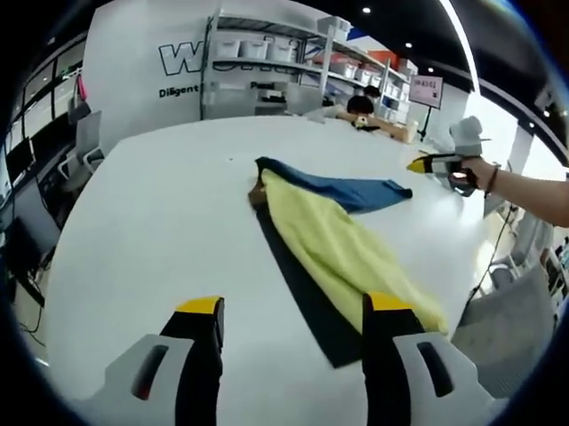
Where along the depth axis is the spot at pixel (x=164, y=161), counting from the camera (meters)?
0.435 m
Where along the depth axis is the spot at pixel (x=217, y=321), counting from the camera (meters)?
0.080 m
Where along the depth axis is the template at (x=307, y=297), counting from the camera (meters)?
0.204 m
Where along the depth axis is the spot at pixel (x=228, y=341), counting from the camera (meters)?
0.152 m
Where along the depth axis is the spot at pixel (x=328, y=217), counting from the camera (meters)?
0.314 m
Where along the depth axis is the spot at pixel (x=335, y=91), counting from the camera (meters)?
2.937 m
